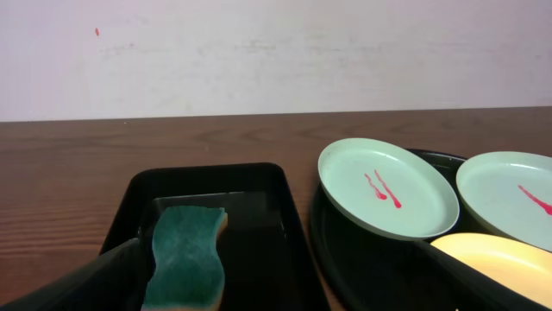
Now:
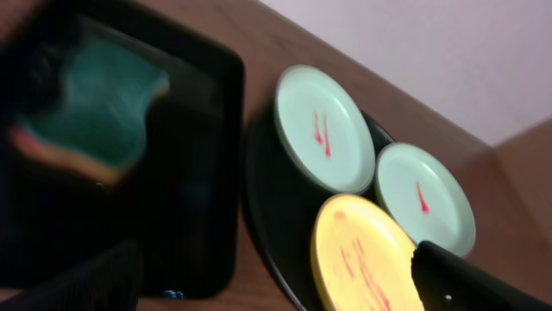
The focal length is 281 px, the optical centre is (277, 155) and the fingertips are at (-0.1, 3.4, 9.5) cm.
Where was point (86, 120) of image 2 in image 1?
[175, 276]
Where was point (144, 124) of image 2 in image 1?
[219, 259]
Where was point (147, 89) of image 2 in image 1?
[214, 228]
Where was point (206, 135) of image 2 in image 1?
[275, 242]
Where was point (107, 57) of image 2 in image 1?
[175, 218]
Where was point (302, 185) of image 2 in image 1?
[387, 247]
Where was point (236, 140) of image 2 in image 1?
[300, 234]
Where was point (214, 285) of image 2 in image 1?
out of view
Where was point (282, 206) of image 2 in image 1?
[378, 279]
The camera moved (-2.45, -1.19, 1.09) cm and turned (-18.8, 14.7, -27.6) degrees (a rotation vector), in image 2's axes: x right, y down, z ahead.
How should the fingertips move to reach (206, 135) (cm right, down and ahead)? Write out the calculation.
Same point in image 1: (275, 242)
Lens distortion: small
Without the rotation = (275, 242) rotated by (18.8, -14.7, 27.6) degrees = (186, 124)
Shift in x = 186 - 206 = -20 px
Pixels from centre = 186 - 277 = -91 px
Depth = (focal length * move right - pixels from centre * move ahead) / shift = (281 * (-2.45) - (-91) * 1.09) / (-20) = (-688.45 - (-99.19)) / (-20) = -589.26 / (-20) = 29.5 cm
Right of the camera = (x - centre x) * depth / focal length = (206 - 277) * 29.5 / 281 = -7.5 cm
Down from the camera = (y - centre y) * depth / focal length = (135 - 155) * 29.5 / 281 = -2.1 cm
Offset = (right, down, depth) - fingertips = (-7.5, -2.1, 29.5) - (-0.1, 3.4, 9.5) = (-7.4, -5.5, 20.0) cm
Is that point where the fingertips would close? no
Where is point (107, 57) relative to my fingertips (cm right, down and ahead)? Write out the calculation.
Same point in image 1: (175, 218)
Lens distortion: small, but the parallax is too slight for a reliable depth
Depth ~ 26.7 cm
Right of the camera ~ -16.4 cm
Down from the camera ~ -9.5 cm
Offset = (right, down, depth) - fingertips = (-16.4, -9.5, 26.7) - (-0.1, 3.4, 9.5) = (-16.3, -12.9, 17.2) cm
Is that point where the fingertips would close? no
